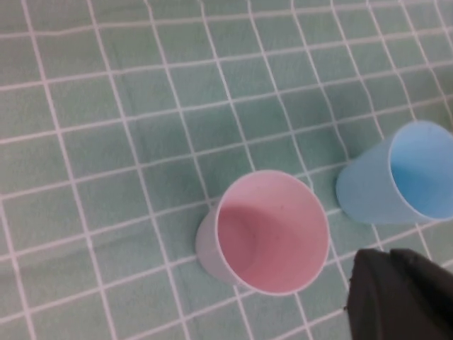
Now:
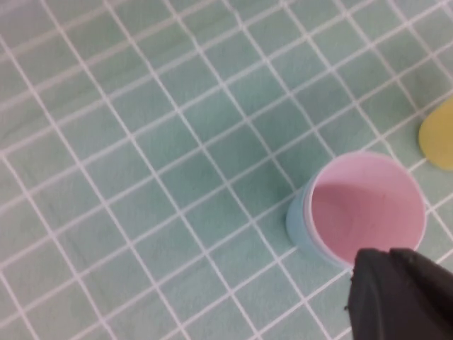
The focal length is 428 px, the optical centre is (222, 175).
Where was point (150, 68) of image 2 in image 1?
out of view
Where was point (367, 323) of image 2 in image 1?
on the gripper
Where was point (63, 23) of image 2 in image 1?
out of view
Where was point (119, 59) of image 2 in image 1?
out of view
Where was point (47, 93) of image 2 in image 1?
out of view
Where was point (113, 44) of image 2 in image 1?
out of view
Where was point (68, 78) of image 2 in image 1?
out of view
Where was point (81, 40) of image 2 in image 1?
out of view
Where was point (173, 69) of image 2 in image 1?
out of view
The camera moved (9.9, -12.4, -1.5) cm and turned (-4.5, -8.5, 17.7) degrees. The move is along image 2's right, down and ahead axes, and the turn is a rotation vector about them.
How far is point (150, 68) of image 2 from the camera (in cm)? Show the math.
Same point in image 1: out of view, so can't triangulate
Depth ≈ 35.9 cm
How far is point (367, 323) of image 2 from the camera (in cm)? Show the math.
Same point in image 1: it moves with the camera, so can't triangulate
Depth ≈ 10.0 cm
